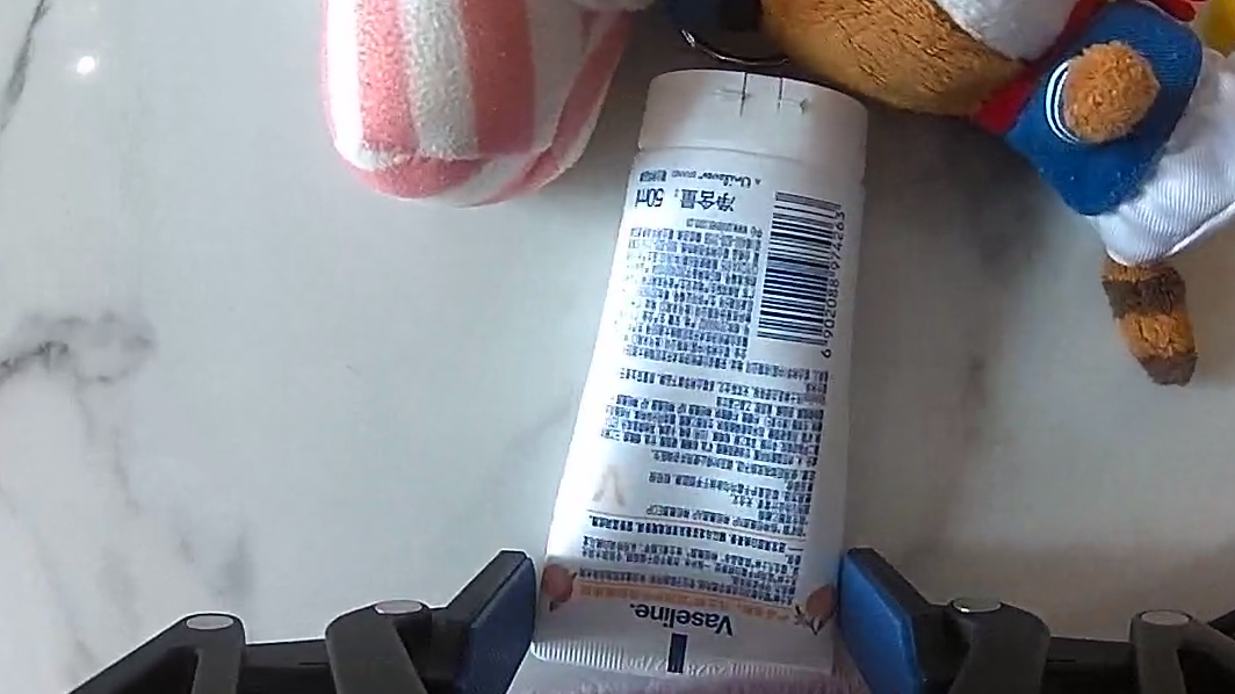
Q: What camera-frame translation would place the blue sailor suit at (1127,145) exactly where the white Vaseline tube at (724,331) is (left/right, up/down, forward/back)? Measure in cm.
A: Left 6.6 centimeters, then down 3.0 centimeters, then forward 0.8 centimeters
Q: At a 8.3 centimeters opening, is the white Vaseline tube too wide for the gripper fingers? Yes or no?
A: No
